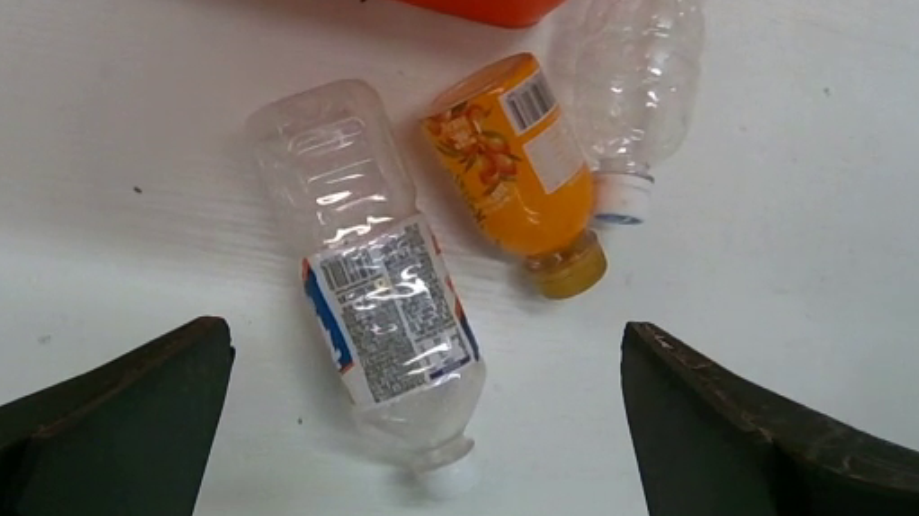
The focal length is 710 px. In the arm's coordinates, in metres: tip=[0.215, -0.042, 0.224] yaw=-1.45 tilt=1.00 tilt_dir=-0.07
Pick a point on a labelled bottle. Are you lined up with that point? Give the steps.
Labelled bottle: pixel (374, 302)
Spot straight below the gripper: (329, 326)
Gap right in the image ≈ 0.018 m
Gap up in the image ≈ 0.010 m
Image right, in the arm's axes = (cos(yaw), sin(yaw)) = (cos(-1.45), sin(-1.45)) = (0.121, -0.993)
Image up, in the arm's axes = (-sin(yaw), cos(yaw)) = (0.993, 0.121)
Move = gap right * image right + gap up * image up = 0.018 * (0.121, -0.993) + 0.010 * (0.993, 0.121) = (0.012, -0.017) m
Goal = tip + move = (0.215, -0.042) + (0.012, -0.017) = (0.227, -0.059) m
Length of the move = sqrt(0.012^2 + (-0.017)^2) = 0.021 m
Lined up (within 0.02 m)? 0.021 >= 0.02, so no
